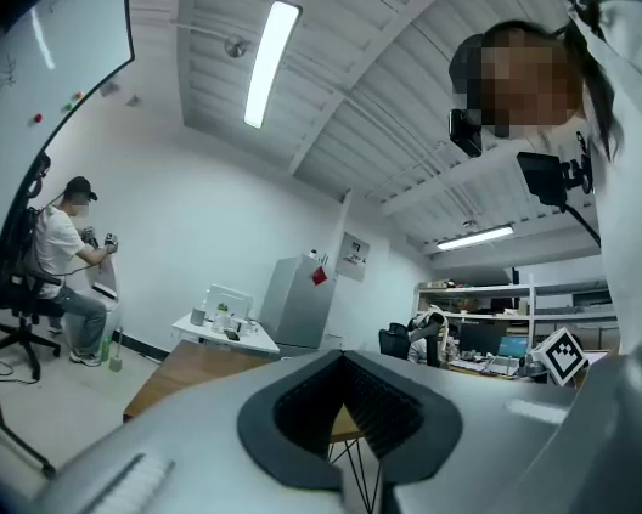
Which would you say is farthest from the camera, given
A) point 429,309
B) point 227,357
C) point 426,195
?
point 429,309

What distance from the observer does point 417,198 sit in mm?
2227

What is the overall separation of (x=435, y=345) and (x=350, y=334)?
4.051 feet

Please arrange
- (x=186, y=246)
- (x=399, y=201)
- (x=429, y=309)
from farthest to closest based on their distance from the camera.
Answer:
1. (x=429, y=309)
2. (x=399, y=201)
3. (x=186, y=246)

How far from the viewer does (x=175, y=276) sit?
1.72 meters

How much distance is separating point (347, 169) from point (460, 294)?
2.76m

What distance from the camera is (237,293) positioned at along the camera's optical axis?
1255mm

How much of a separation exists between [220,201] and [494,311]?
4.48 m

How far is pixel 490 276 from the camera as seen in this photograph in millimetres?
3041

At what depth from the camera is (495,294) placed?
2143mm

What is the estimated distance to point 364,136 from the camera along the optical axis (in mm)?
1839

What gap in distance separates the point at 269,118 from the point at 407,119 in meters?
1.56

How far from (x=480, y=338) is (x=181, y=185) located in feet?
13.52

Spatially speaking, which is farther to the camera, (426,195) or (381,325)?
(381,325)

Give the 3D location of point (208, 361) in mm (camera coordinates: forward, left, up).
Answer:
(608, 450, -404)

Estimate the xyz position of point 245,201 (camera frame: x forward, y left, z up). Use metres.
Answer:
(2.195, 0.955, 0.700)

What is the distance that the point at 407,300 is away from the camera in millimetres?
3183

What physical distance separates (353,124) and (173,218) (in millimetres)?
2244

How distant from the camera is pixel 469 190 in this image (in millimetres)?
1925

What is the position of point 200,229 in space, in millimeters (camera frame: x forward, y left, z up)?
(1919, 1385, 325)

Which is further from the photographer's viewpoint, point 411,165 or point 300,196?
point 300,196

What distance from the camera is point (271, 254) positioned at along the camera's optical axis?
222.6 cm
